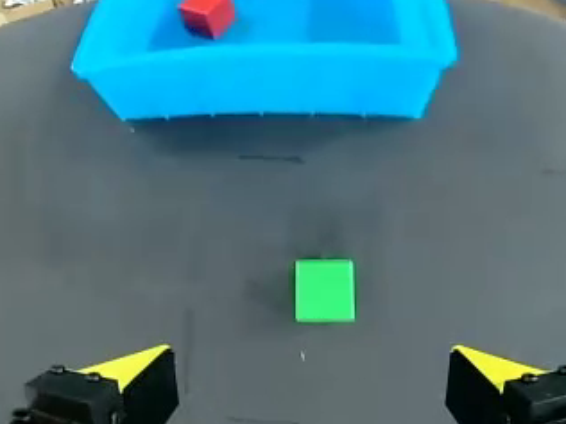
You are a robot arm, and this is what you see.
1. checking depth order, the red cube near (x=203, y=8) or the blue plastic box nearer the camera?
blue plastic box
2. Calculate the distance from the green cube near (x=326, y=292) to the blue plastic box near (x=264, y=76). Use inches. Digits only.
5
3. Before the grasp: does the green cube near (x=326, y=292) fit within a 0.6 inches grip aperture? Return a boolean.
false
